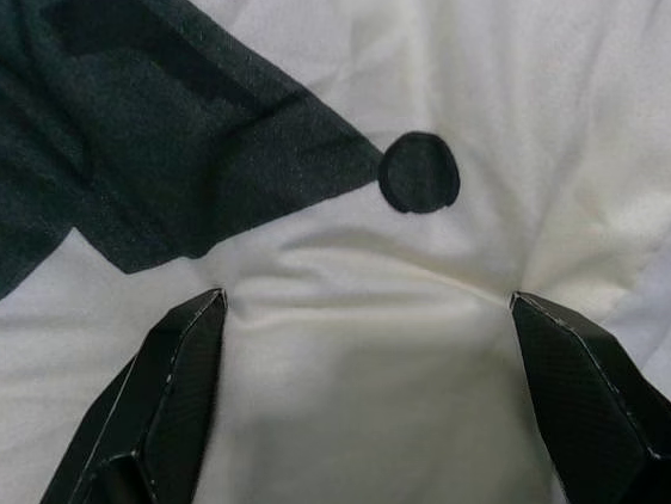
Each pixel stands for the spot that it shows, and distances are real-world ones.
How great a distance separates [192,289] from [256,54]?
0.050 meters

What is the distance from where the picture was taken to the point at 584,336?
8.3 cm

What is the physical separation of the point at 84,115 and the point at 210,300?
0.146ft

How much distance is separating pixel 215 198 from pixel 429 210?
4.8 centimetres

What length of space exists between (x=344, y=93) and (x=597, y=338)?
0.226 ft

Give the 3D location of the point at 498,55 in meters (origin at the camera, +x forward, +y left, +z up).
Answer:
(0.102, -0.035, 0.042)

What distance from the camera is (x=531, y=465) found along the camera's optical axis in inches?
3.87

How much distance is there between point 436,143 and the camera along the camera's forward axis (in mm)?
95

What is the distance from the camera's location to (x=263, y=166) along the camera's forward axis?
10.1cm

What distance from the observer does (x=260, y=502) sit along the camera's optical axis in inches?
3.87

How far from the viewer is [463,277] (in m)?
0.104

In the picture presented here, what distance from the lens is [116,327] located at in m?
0.098

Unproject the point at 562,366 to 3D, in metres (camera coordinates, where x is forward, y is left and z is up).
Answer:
(0.086, -0.041, -0.020)

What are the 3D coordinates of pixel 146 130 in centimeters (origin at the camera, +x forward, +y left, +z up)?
(9.3, 3.7, 2.4)

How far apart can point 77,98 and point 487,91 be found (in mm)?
86

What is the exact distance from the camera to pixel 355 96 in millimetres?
104

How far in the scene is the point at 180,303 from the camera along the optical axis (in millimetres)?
90
